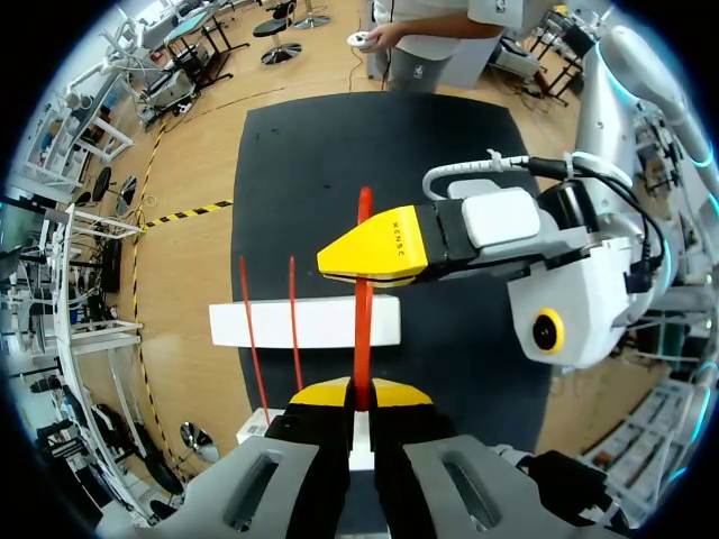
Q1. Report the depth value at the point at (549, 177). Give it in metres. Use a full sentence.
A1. Along the camera's viewing axis, the point at (549, 177) is 0.112 metres out.

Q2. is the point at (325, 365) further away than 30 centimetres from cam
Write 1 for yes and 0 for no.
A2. 1

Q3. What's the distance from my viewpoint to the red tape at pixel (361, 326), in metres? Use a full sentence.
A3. The z-distance from the camera to the red tape at pixel (361, 326) is 0.112 metres.

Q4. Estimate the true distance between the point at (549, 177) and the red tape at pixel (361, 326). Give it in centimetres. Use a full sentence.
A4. The distance of the point at (549, 177) from the red tape at pixel (361, 326) is about 15.3 centimetres.

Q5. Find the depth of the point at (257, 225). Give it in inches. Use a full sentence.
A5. The distance from the camera to the point at (257, 225) is 16.3 inches.

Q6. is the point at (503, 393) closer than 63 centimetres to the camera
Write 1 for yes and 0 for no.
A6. 1

